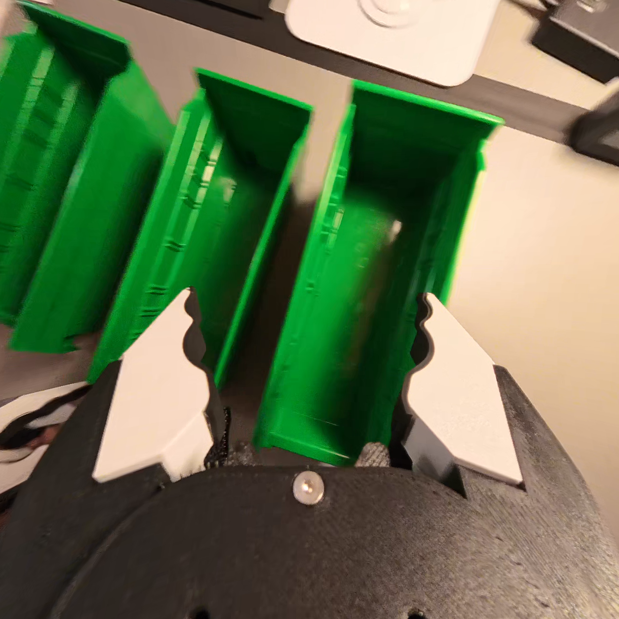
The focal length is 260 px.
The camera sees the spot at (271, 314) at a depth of 31.3 centimetres.
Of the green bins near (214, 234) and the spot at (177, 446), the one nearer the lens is the spot at (177, 446).
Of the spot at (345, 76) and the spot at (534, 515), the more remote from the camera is the spot at (345, 76).
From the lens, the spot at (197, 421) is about 6.6 centimetres away.
